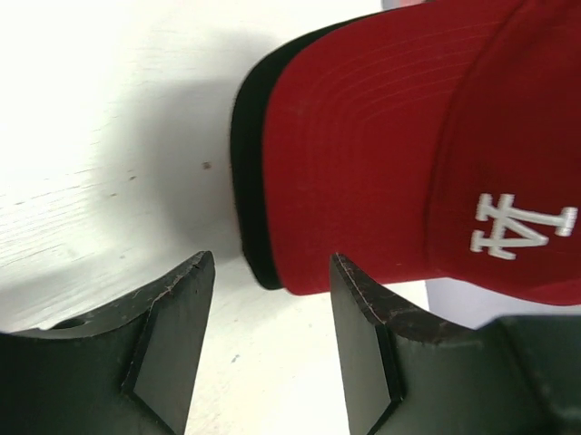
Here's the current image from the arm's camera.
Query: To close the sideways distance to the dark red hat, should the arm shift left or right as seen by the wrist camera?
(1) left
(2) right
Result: 2
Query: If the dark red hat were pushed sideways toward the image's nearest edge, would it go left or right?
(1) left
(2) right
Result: 2
